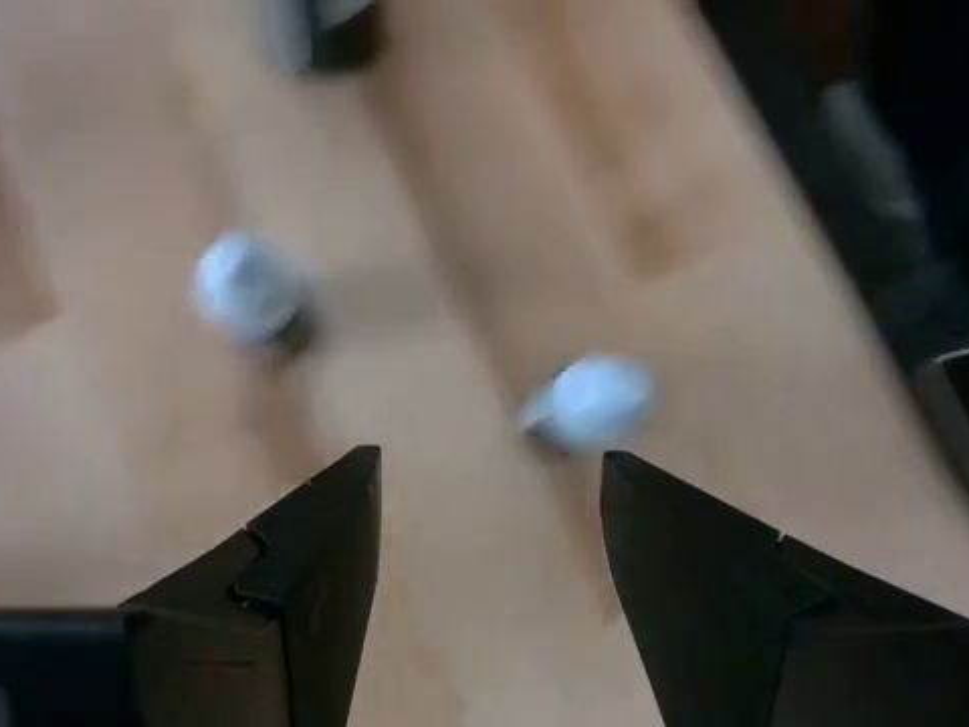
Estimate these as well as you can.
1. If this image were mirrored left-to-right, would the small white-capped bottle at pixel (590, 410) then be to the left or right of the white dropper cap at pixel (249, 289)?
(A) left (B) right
A
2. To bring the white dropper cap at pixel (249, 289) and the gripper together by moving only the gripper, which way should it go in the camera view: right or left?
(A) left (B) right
A
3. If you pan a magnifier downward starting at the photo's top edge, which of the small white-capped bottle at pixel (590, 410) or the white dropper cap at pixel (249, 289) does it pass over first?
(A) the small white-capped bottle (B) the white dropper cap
B
